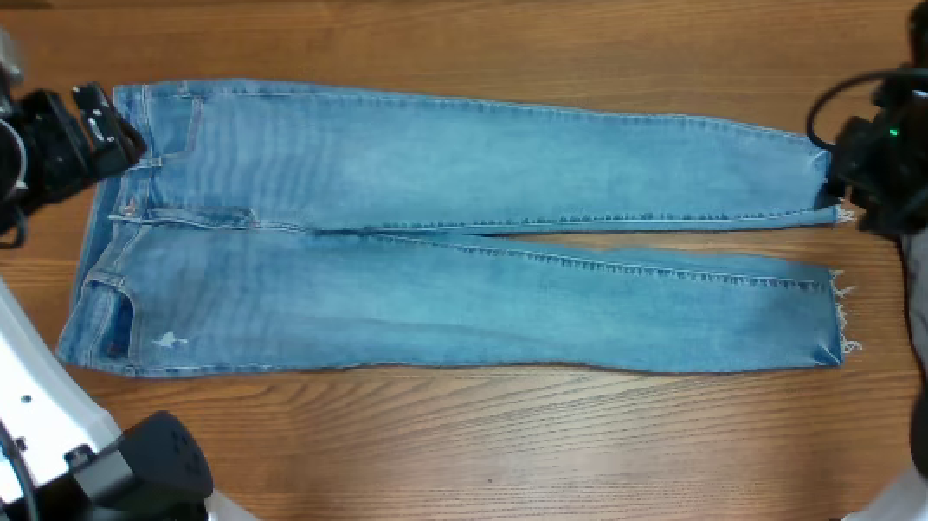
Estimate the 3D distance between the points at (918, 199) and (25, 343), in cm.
65.1
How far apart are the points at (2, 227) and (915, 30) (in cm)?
71.7
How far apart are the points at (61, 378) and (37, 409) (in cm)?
3.6
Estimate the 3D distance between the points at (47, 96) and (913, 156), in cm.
63.6
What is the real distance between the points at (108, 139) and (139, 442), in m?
0.24
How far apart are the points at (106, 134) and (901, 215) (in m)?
0.63
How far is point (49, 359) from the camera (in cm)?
43.5
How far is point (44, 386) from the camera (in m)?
0.41
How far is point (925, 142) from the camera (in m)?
0.60
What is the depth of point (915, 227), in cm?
68.2
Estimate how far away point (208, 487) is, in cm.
49.9
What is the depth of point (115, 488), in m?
0.41
